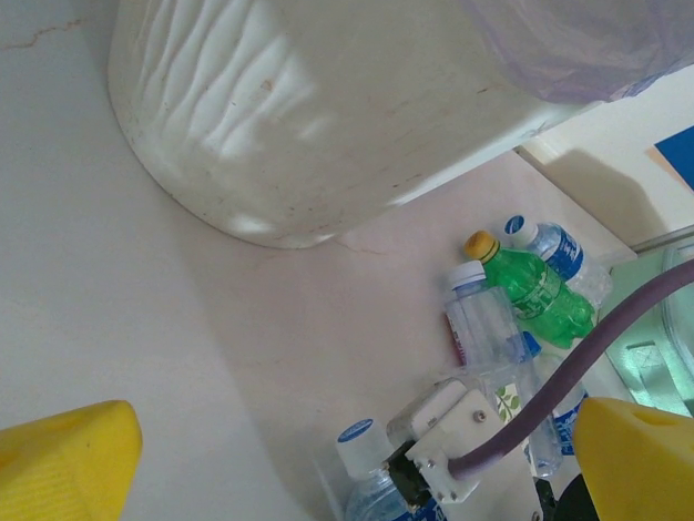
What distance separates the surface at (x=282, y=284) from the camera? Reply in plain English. From the lens, the surface at (x=282, y=284) is about 0.303 meters away.
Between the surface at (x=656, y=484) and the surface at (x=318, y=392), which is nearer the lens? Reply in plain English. Of the two, the surface at (x=318, y=392) and the surface at (x=656, y=484), the one nearest the camera is the surface at (x=656, y=484).
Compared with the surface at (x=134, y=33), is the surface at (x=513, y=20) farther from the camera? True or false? false
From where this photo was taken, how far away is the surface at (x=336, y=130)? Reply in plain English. Looking through the camera, the surface at (x=336, y=130) is about 0.186 meters away.
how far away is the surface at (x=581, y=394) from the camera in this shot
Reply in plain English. The camera sees the surface at (x=581, y=394) at a depth of 0.400 meters.
